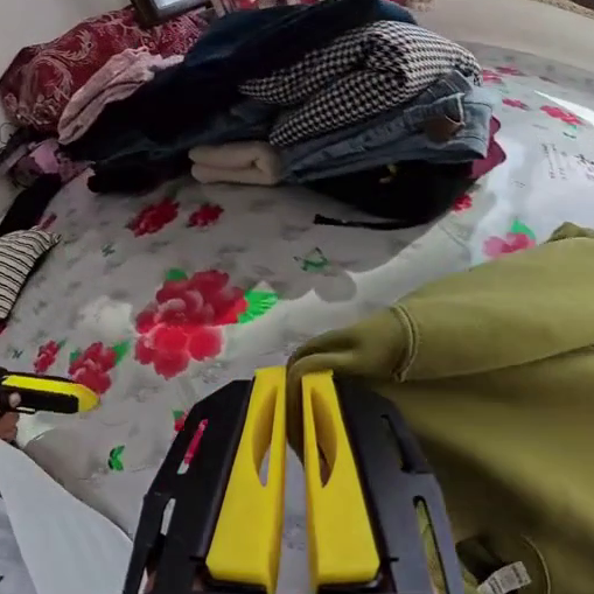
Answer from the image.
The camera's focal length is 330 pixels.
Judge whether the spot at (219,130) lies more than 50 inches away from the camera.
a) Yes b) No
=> b
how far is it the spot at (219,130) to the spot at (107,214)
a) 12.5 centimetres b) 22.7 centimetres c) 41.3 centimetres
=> c
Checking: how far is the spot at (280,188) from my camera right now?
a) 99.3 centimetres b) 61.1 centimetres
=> b
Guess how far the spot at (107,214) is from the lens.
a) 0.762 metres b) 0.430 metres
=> a
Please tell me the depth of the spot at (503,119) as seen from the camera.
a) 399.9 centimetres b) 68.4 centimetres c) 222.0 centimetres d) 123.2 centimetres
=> b
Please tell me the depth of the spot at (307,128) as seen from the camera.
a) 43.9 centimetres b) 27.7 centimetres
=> a
